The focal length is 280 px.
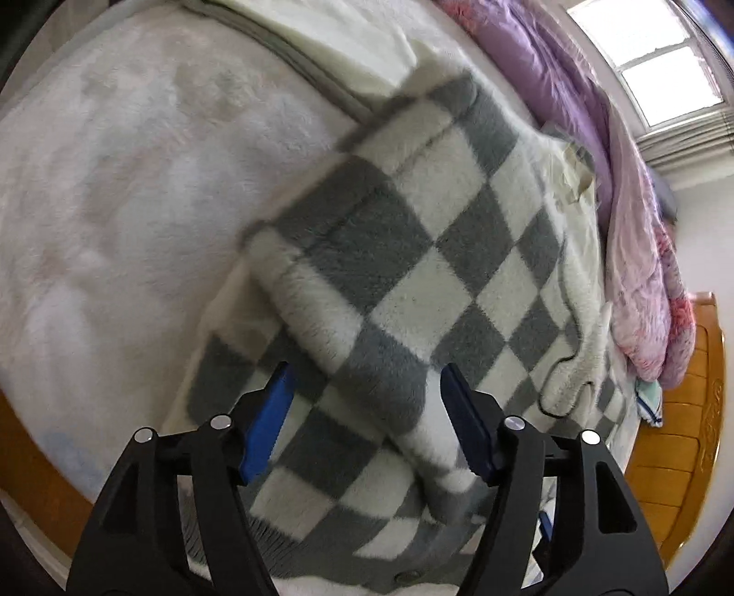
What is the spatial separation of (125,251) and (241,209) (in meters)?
0.085

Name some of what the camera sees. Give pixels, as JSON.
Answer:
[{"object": "white fleecy blanket", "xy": [128, 183]}, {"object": "fuzzy grey-and-white checked sweater", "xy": [413, 256]}]

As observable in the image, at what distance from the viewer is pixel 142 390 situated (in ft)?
0.416

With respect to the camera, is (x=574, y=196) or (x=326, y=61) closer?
(x=326, y=61)

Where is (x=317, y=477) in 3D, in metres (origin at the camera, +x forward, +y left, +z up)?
(0.161, 0.033, -0.122)

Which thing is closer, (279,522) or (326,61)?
(279,522)

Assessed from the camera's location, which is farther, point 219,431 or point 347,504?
point 347,504

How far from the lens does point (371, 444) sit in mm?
175

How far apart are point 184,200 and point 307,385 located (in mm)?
144

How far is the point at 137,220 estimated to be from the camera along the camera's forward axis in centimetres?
13.4

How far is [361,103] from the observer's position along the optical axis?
0.202 metres

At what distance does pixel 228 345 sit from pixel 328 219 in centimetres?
9.2

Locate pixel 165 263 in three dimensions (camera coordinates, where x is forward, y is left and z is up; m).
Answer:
(0.142, 0.124, 0.021)

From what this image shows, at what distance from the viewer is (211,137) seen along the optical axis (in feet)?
0.518

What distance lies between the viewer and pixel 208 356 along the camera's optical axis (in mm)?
147

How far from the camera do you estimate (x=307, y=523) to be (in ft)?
0.500

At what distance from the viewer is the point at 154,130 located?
0.137m

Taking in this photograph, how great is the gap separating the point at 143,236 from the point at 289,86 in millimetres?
167
